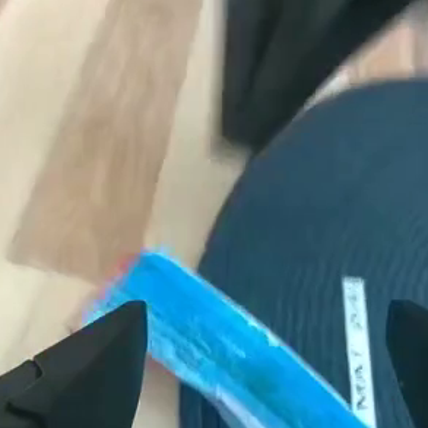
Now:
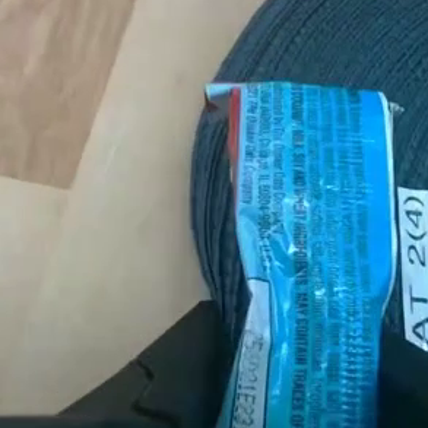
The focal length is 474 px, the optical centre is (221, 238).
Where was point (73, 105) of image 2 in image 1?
[128, 227]
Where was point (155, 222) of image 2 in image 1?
hidden
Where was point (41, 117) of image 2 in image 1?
[106, 235]
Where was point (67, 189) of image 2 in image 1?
hidden
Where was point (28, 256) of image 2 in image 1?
hidden
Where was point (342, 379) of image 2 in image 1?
moved
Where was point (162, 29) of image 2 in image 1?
[184, 173]
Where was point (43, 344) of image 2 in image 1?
hidden
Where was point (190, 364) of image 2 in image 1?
on the gripper
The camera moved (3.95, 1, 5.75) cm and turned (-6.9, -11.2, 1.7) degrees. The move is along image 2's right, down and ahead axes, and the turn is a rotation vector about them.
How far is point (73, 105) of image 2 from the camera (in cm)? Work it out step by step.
In image 1: (128, 227)
Lens distortion: small
Corrected for the turn = (128, 227) rotated by (6.9, 11.2, -1.7) degrees = (220, 171)
Parallax in x = 220 - 73 = 147 px
Pixels from centre = 220 - 221 = -1 px
Depth = (focal length × move right - pixels from centre × move ahead) / parallax = (474 × 3.95 - (-1) × 5.75) / 147 = (1872.3 - (-5.75)) / 147 = 1878.05 / 147 = 12.8 cm
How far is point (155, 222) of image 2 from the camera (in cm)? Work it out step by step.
In image 1: hidden, so can't triangulate
Estimated depth ≈ 11.6 cm
